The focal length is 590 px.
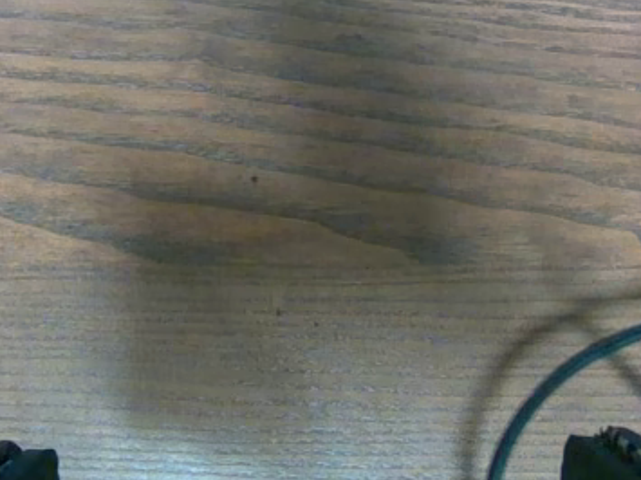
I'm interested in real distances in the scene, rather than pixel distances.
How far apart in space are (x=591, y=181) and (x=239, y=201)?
0.120 m

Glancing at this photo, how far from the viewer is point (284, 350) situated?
18.4cm

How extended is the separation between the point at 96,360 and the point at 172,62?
10.2cm

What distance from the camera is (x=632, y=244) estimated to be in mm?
200

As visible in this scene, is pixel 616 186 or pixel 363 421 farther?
pixel 616 186

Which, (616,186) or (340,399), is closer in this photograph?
(340,399)

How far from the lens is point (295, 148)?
0.198 meters

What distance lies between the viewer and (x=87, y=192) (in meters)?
0.190

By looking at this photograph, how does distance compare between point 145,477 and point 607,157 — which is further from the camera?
point 607,157

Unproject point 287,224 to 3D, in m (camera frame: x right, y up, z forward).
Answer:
(-0.011, 0.005, 0.193)

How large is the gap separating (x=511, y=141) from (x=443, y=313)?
0.212 ft

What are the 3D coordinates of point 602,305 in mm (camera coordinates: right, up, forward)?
(93, -22, 195)

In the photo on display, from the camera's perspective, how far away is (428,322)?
0.189 metres

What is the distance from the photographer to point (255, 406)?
7.10 inches

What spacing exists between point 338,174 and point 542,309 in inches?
3.18

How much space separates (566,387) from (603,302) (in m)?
0.031

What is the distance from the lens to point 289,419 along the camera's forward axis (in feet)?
0.592

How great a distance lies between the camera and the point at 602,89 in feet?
0.691

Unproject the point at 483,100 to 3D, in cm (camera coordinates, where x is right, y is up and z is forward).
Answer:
(5.6, 4.8, 20.6)

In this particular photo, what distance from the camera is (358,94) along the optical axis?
0.667ft
